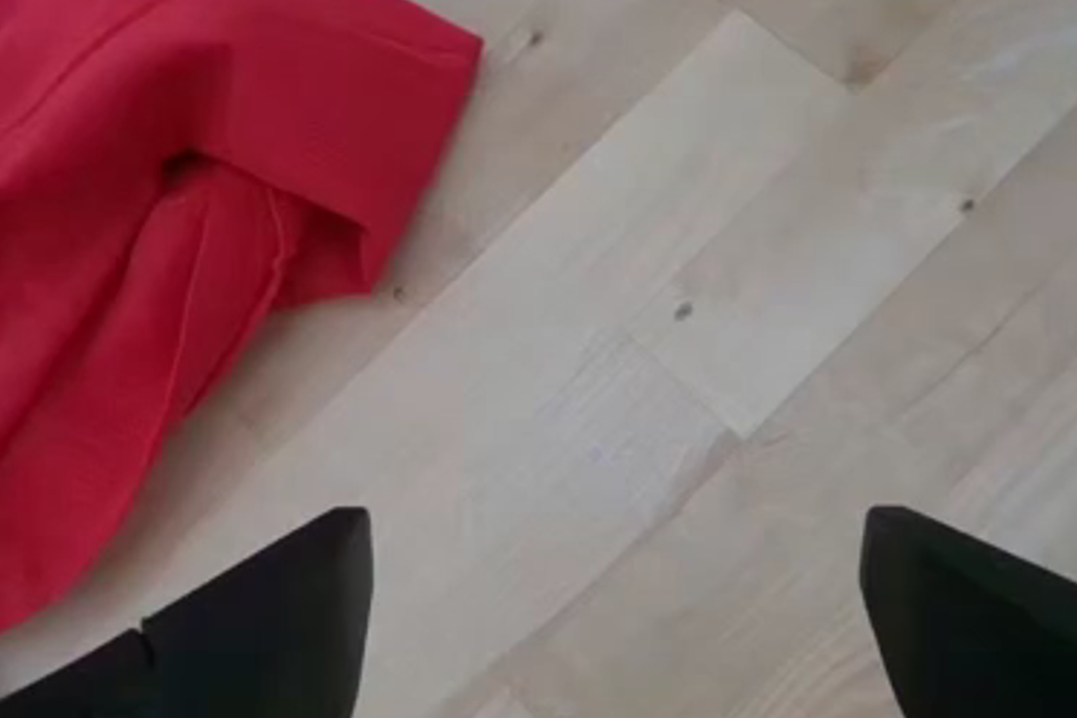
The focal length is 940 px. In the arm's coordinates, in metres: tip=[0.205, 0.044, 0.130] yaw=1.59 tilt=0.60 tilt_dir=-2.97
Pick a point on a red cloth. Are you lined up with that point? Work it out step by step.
Red cloth: pixel (73, 244)
Going straight down, the gripper lands at: (637, 599)
Offset right in the image: about -0.155 m
Offset up in the image: about 0.098 m
Image right, in the arm's axes = (cos(yaw), sin(yaw)) = (cos(1.59), sin(1.59)) = (-0.019, 1.000)
Image up, in the arm's axes = (-sin(yaw), cos(yaw)) = (-1.000, -0.019)
Move = offset right * image right + offset up * image up = -0.155 * (-0.019, 1.000) + 0.098 * (-1.000, -0.019) = (-0.095, -0.157) m
Goal = tip + move = (0.205, 0.044) + (-0.095, -0.157) = (0.110, -0.113) m
Length of the move = sqrt((-0.095)^2 + (-0.157)^2) = 0.184 m
Lined up (within 0.02 m)? 0.184 >= 0.02, so no
